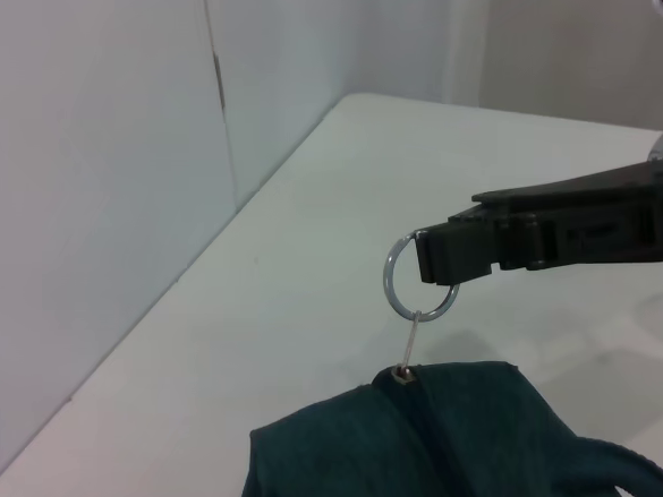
Estimate how far from the lens the point at x=338, y=216 is. (Unit: meters) A rough figure will do. Reply in plain English.

From the viewpoint of this photo, the point at x=338, y=216 is 0.60m away.

The point at x=210, y=146 — depth? (Unit: meters) A rough figure will do. Reply in plain English.

The camera is separated from the point at x=210, y=146 by 0.54m.

Does the point at x=304, y=404 fall at a range of less than 0.2m from the camera? (yes/no)

No

depth check: the point at x=66, y=222 vs the point at x=272, y=126, which is farther
Reply in plain English.

Of the two, the point at x=66, y=222 and the point at x=272, y=126, the farther is the point at x=272, y=126.

Where along the depth axis is the point at x=401, y=197, counting from the camera? (Unit: meters) A rough figure will do. Reply in plain English.

The point at x=401, y=197 is at a depth of 0.62m.

If I'm looking through this camera, how far away is the point at x=375, y=173? (Unit: meters) A rough figure will do. Reply in plain English.

The depth of the point at x=375, y=173 is 0.65m.

